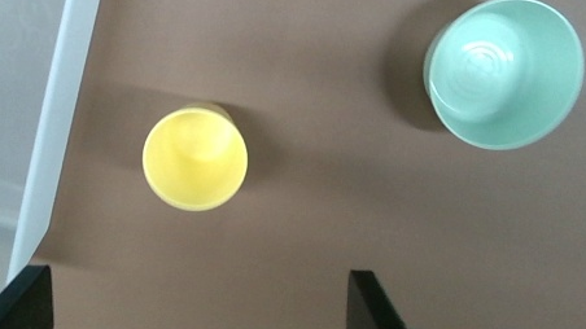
[request] From the point of view of a person staring straight into this camera, is the mint-green bowl at [506, 64] toward their left or right?
A: right
B: left
[reply] B
[request] Pushed sideways the short way to the frame's border, which border does the yellow cup hit, left or right?
A: left
B: right
[reply] A
[request] If this photo were printed and then turned round through a full circle, which side would the mint-green bowl at [506, 64] be on, right or left?
A: right
B: left
[reply] A
